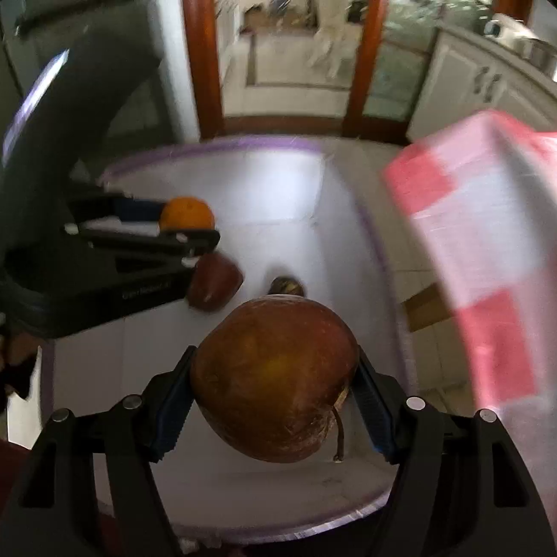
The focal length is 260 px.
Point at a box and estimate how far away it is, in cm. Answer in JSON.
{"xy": [256, 148], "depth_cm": 25.4}
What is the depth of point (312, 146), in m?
0.246
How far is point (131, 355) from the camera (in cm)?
25.5
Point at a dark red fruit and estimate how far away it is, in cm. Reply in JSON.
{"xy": [215, 281], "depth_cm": 25.3}
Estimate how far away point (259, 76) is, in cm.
165.7
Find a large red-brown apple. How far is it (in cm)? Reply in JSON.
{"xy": [275, 386], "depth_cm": 7.5}
